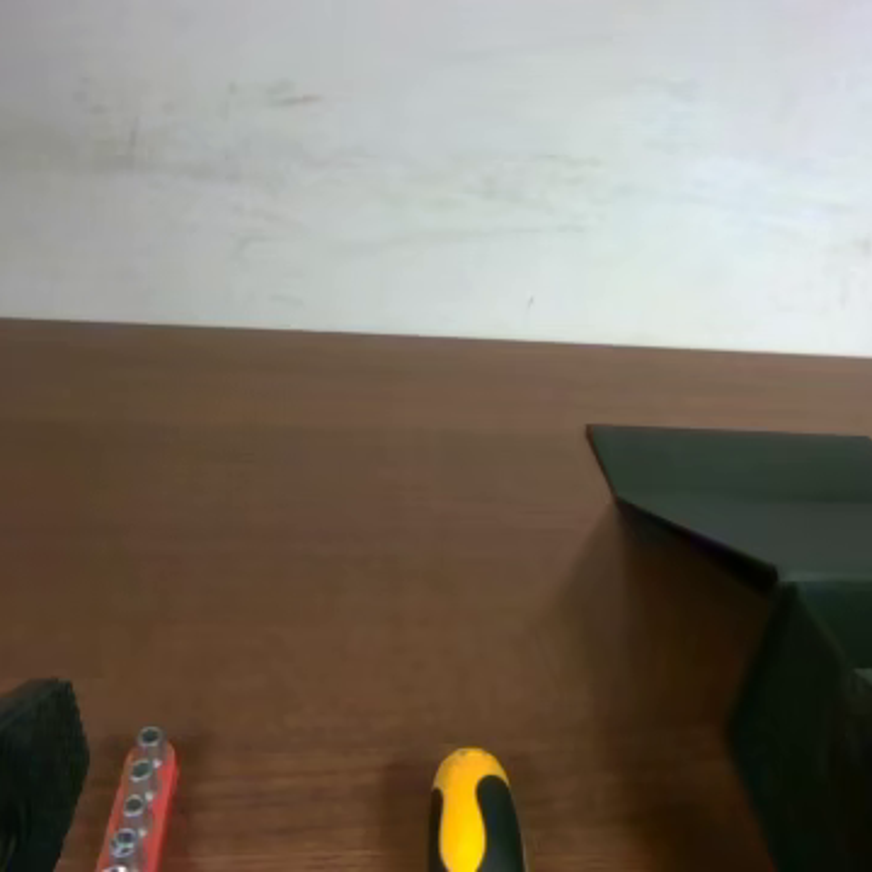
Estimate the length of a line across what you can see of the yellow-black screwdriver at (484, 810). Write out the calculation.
Actual span ≈ 2.6 cm
Edges: (432, 810), (514, 810)
Span in pixels = 514 - 432 = 82 px
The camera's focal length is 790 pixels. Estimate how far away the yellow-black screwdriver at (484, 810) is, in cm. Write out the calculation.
Distance from the camera = focal length · actual span / span in pixels = 790 · 2.6 / 82 = 25.0 cm
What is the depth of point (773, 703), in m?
0.282
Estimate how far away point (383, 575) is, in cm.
38.0
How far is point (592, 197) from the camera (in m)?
0.595
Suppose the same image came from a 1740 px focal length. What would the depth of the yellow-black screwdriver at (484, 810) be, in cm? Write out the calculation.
Distance from the camera = focal length · actual span / span in pixels = 1740 · 2.6 / 82 = 55.2 cm
